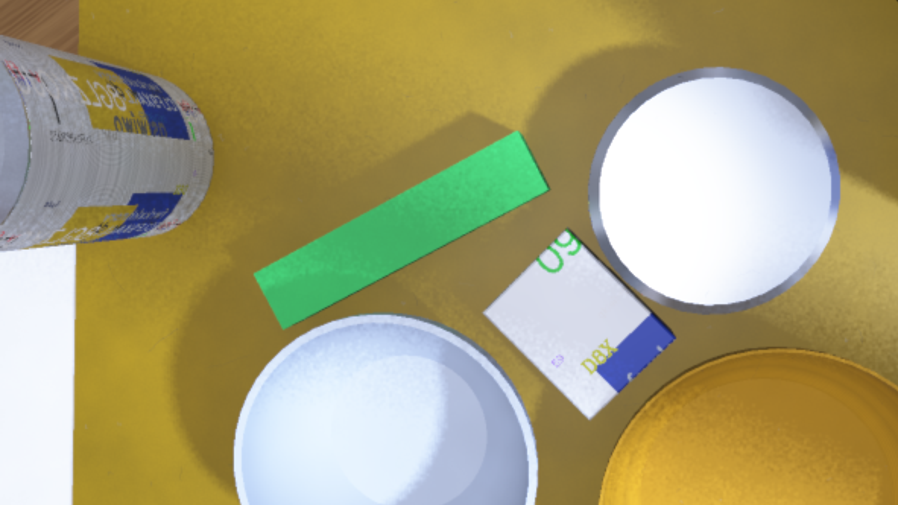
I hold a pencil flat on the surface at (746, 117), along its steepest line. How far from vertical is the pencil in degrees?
~90 degrees

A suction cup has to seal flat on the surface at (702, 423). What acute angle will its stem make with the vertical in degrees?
~0 degrees

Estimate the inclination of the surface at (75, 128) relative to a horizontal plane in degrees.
~90 degrees

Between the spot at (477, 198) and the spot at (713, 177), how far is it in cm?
~8.3 centimeters

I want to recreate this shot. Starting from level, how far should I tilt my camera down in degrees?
~80 degrees

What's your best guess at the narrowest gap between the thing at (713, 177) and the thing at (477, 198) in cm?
~1.4 centimeters

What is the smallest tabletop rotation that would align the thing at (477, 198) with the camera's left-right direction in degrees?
~28 degrees

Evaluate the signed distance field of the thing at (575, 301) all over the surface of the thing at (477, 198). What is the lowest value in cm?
~1.6 centimeters

